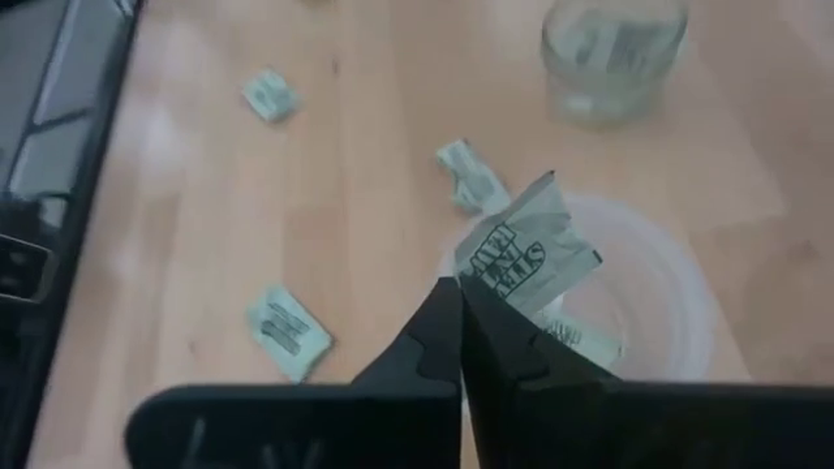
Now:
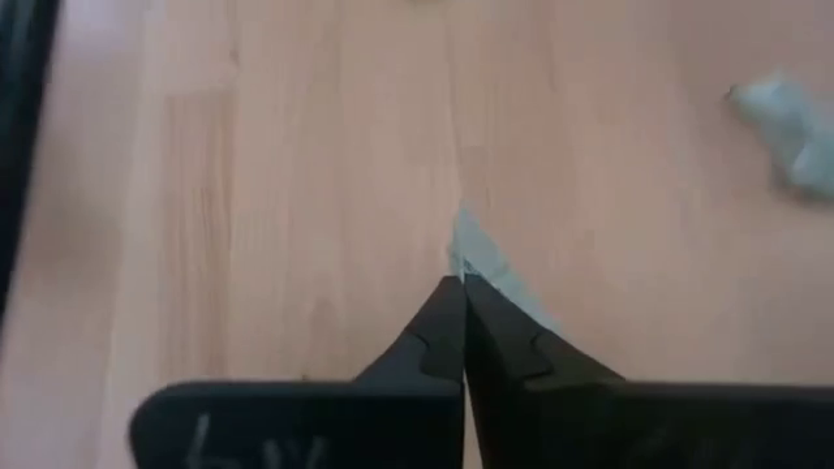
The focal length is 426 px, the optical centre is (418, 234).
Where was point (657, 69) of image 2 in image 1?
[397, 140]
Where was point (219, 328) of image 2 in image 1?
[154, 324]
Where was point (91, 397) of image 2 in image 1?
[91, 368]
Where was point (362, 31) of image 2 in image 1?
[241, 147]
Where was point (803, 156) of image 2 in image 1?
[466, 179]
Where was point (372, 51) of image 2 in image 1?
[245, 158]
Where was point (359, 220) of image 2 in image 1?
[227, 255]
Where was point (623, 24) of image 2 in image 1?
[382, 115]
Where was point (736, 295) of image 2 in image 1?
[424, 269]
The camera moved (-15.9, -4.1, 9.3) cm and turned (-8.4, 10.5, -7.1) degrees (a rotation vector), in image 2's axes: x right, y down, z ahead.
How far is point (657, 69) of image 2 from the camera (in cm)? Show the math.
Match in image 1: (397, 140)
Lens distortion: small
Corrected for the turn = (397, 140) rotated by (8.4, -10.5, 7.1) degrees = (331, 61)
Parallax in x = 331 − 657 = -326 px
Pixels from centre = 331 − 418 = -87 px
Depth = (focal length × move right − pixels from centre × move ahead) ÷ parallax = (426 × (-15.9) − (-87) × 9.3) ÷ (-326) = (-6773.4 − (-809.1)) ÷ (-326) = -5964.3 ÷ (-326) = 18.3 cm
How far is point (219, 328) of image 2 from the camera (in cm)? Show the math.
Match in image 1: (154, 324)
Lens distortion: small
Corrected for the turn = (154, 324) rotated by (8.4, -10.5, 7.1) degrees = (29, 226)
Parallax in x = 29 − 219 = -190 px
Pixels from centre = 29 − 418 = -389 px
Depth = (focal length × move right − pixels from centre × move ahead) ÷ parallax = (426 × (-15.9) − (-389) × 9.3) ÷ (-190) = (-6773.4 − (-3617.7)) ÷ (-190) = -3155.7 ÷ (-190) = 16.6 cm
